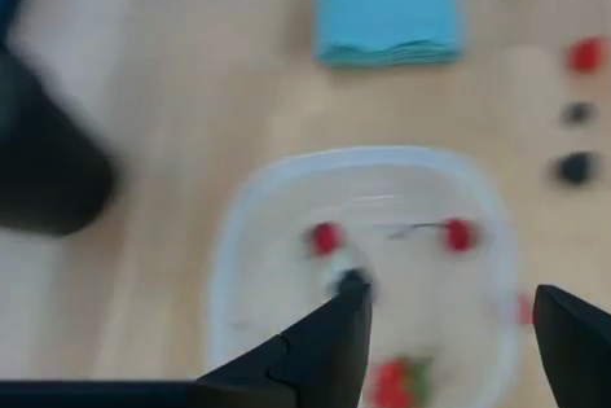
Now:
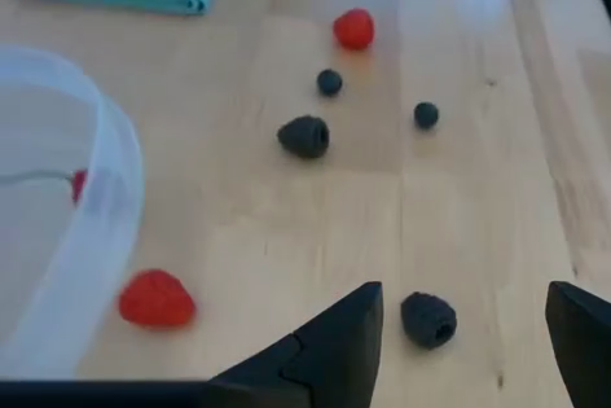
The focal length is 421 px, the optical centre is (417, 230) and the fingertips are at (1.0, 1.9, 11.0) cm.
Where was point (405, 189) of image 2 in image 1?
out of view
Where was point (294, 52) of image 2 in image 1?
[537, 85]
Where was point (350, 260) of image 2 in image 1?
out of view
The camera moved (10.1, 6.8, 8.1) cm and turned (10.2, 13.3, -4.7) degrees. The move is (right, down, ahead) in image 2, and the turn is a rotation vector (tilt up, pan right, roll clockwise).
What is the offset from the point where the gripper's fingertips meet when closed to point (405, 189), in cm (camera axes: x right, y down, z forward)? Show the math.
Same point in image 1: out of view, so can't triangulate
Estimated depth ≈ 23.1 cm
Right of the camera = (x - centre x) · depth / focal length = (405 - 417) · 23.1 / 421 = -0.7 cm
Down from the camera = (y - centre y) · depth / focal length = (189 - 230) · 23.1 / 421 = -2.2 cm
Offset = (right, down, depth) - fingertips = (-0.7, -2.2, 23.1) - (1.0, 1.9, 11.0) = (-1.7, -4.1, 12.1) cm
Between the fingers? no
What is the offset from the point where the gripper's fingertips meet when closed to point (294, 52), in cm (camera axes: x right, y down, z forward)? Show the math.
Same point in image 1: (537, 85)
Lens distortion: small
With the camera's turn undone = (537, 85) rotated by (-10.2, -13.3, 4.7) degrees = (441, 174)
Disparity in x = 441 - 294 = 147 px
Pixels from centre = 441 - 417 = 24 px
Depth = (focal length · move right - pixels from centre · move ahead) / disparity = (421 · 10.1 - 24 · 8.1) / 147 = (4252.1 - 194.4) / 147 = 4057.7 / 147 = 27.6 cm
Right of the camera = (x - centre x) · depth / focal length = (294 - 417) · 27.6 / 421 = -8.1 cm
Down from the camera = (y - centre y) · depth / focal length = (52 - 230) · 27.6 / 421 = -11.7 cm
Offset = (right, down, depth) - fingertips = (-8.1, -11.7, 27.6) - (1.0, 1.9, 11.0) = (-9.1, -13.6, 16.6) cm
Between the fingers? no
